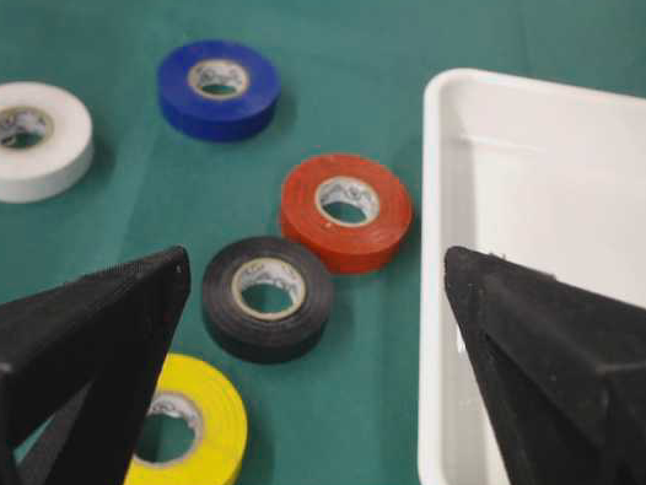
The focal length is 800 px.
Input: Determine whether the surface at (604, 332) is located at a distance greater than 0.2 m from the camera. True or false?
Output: false
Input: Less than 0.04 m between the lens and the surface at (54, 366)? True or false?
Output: false
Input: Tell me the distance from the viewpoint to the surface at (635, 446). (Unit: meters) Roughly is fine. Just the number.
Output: 0.08
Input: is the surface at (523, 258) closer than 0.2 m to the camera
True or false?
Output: false
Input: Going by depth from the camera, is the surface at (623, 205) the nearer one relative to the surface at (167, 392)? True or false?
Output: false
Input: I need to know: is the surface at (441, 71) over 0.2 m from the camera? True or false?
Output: true
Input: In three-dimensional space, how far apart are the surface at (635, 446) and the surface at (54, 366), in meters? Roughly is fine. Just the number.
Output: 0.07
